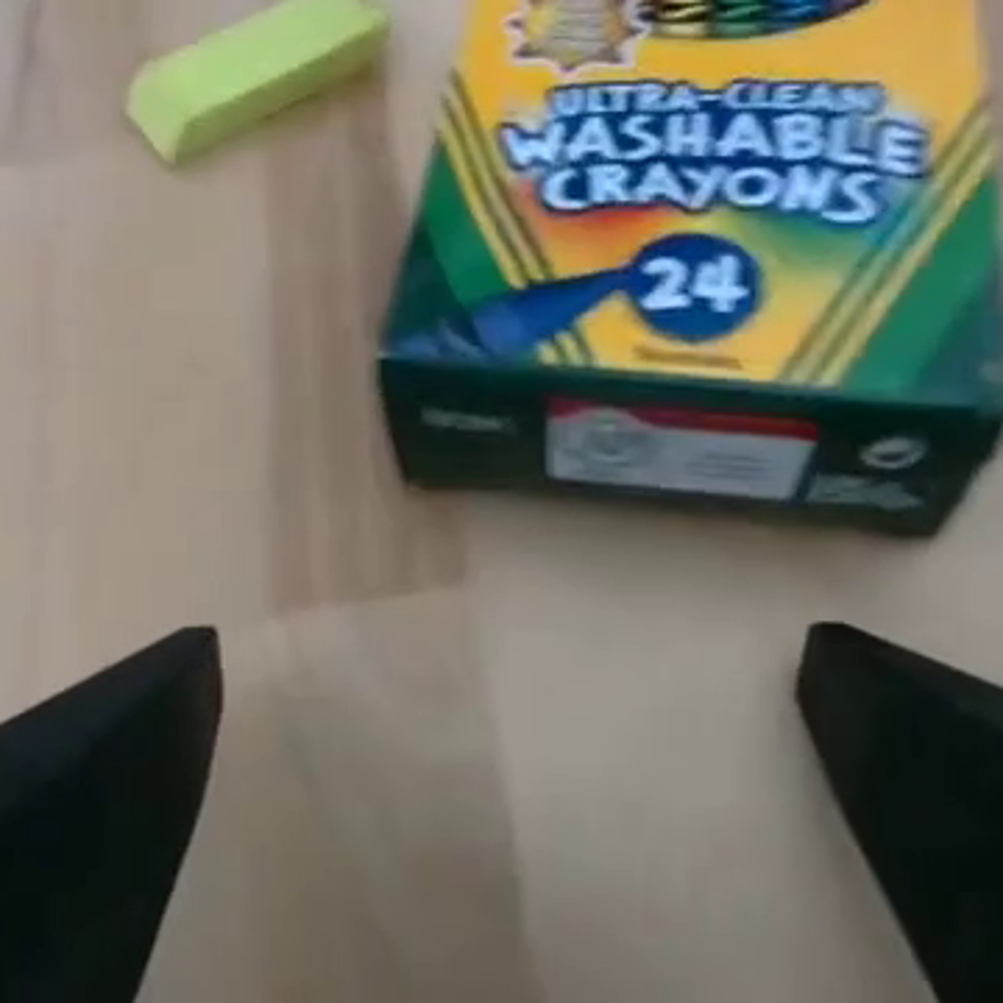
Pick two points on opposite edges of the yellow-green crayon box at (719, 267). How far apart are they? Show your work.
True span ≈ 6.9 cm
Edges: (402, 267), (1001, 267)
Span in the image = 1001 - 402 = 599 px
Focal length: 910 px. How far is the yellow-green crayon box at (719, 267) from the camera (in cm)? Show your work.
Depth = focal length × true span / span in the image = 910 × 6.9 / 599 = 10.5 cm
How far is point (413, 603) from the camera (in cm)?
12.2
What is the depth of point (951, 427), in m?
0.098
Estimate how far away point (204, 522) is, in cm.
13.1
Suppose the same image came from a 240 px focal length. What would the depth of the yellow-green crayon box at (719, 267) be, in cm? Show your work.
Depth = focal length × true span / span in the image = 240 × 6.9 / 599 = 2.8 cm
